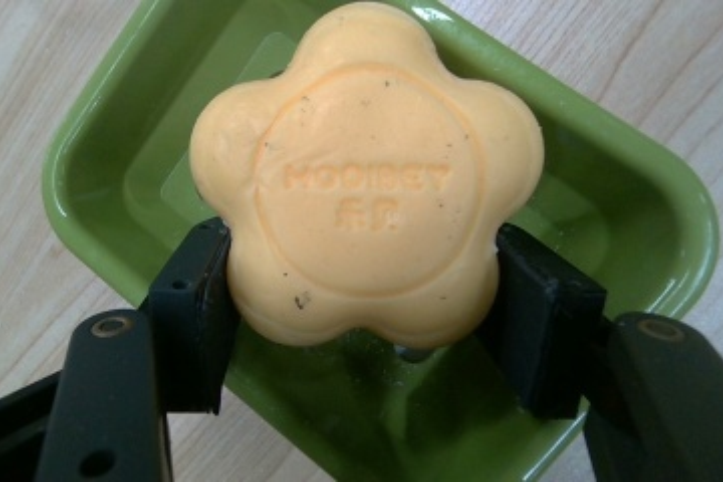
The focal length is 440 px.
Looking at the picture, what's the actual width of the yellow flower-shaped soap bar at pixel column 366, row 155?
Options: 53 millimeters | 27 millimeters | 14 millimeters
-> 53 millimeters
